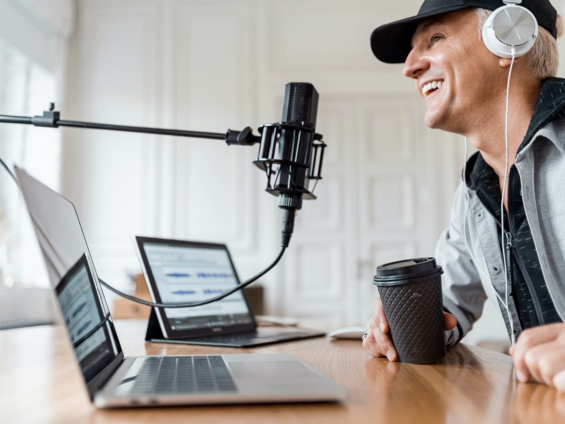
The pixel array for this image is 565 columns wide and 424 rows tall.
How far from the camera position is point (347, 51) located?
3634 millimetres

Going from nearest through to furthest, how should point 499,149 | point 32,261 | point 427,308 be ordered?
point 427,308 → point 499,149 → point 32,261

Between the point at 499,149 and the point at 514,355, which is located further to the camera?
the point at 499,149

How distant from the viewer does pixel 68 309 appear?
1.68 feet

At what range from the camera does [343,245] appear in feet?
11.6

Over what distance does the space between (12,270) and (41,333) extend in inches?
84.7

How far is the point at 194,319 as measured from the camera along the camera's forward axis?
43.9 inches

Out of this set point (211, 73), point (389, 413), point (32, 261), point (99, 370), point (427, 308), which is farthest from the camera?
point (211, 73)

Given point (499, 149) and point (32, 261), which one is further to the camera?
point (32, 261)

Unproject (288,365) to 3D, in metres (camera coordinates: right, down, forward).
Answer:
(0.01, 0.19, 0.64)

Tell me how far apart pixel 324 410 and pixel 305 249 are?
10.2ft

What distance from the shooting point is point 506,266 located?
1.08m

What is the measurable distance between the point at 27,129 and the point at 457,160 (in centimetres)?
279

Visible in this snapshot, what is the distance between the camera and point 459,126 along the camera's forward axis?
4.03 feet

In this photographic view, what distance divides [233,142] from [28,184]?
0.31 m

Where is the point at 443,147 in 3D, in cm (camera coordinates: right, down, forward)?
(108, -44, 354)

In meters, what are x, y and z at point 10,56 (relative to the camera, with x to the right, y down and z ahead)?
(-1.67, -0.95, 3.19)

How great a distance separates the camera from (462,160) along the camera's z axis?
3.53m

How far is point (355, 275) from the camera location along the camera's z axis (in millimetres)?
3513

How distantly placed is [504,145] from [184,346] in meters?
0.82

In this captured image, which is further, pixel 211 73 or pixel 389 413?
pixel 211 73

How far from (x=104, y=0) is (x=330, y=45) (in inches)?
64.5

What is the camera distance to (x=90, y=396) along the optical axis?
446 millimetres
